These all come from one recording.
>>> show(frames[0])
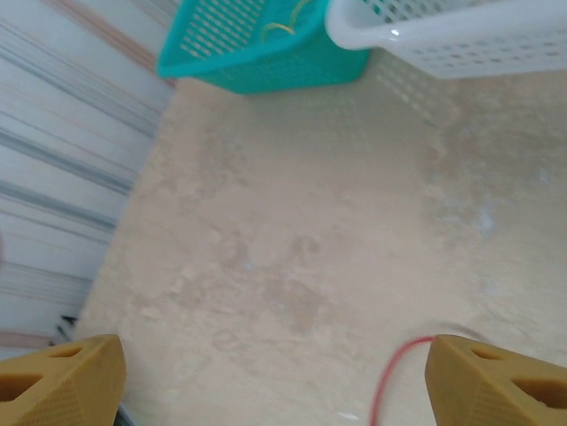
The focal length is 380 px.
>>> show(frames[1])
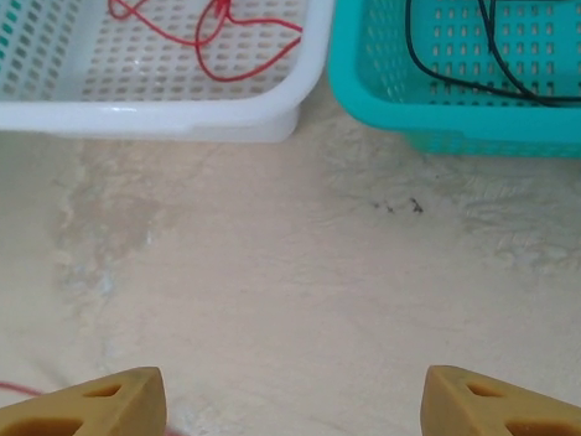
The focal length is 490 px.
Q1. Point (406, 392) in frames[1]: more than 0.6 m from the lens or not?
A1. No

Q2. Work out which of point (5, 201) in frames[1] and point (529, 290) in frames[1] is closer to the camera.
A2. point (529, 290) in frames[1]

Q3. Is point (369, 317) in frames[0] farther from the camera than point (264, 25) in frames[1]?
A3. No

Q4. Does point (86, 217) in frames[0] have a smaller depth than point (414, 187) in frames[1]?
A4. No

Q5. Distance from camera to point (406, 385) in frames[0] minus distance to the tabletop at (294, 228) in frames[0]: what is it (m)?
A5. -0.112

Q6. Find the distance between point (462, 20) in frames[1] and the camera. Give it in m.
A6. 0.336

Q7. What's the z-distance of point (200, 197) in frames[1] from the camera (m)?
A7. 0.343

